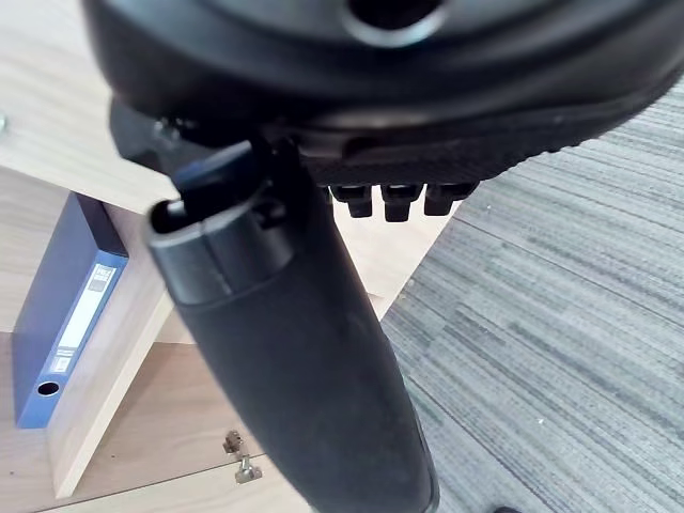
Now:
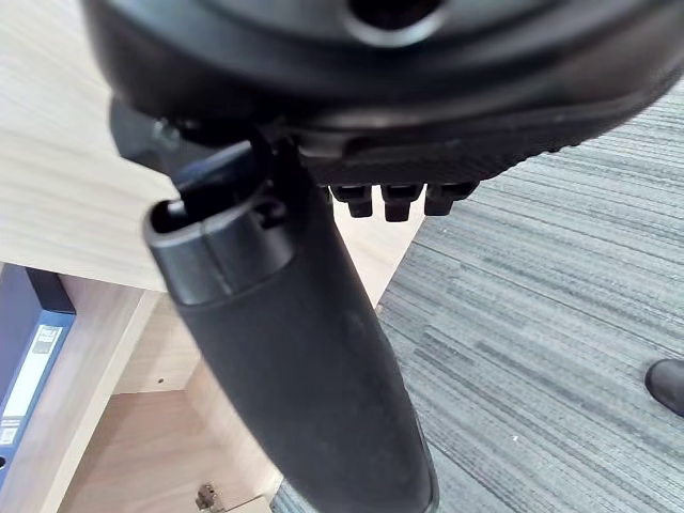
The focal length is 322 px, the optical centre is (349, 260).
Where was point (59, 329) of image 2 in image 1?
[113, 270]
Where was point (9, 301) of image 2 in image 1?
[66, 243]
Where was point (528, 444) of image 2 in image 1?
[554, 428]
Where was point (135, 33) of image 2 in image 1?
on the gripper
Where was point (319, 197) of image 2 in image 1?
on the gripper
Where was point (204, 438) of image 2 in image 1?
hidden
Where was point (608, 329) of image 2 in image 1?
[656, 320]
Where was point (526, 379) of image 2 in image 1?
[559, 364]
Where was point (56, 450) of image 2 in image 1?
[105, 380]
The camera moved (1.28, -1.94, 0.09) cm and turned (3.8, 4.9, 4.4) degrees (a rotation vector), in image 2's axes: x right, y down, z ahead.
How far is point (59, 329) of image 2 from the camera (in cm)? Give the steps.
Same point in image 1: (113, 270)
Lens distortion: small
Without the rotation = (113, 270) rotated by (-3.8, -4.9, -4.4) degrees = (68, 314)
Disparity in y = 314 - 329 = -15 px
Pixels from centre = 314 - 260 = 54 px
Depth = (focal length * move down - pixels from centre * move ahead) / disparity = (322 * (-1.94) - 54 * 0.09) / (-15) = (-624.68 - 4.86) / (-15) = -629.54 / (-15) = 42.0 cm
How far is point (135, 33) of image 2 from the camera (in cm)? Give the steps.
Same point in image 1: it moves with the camera, so can't triangulate
Depth: about 4.0 cm
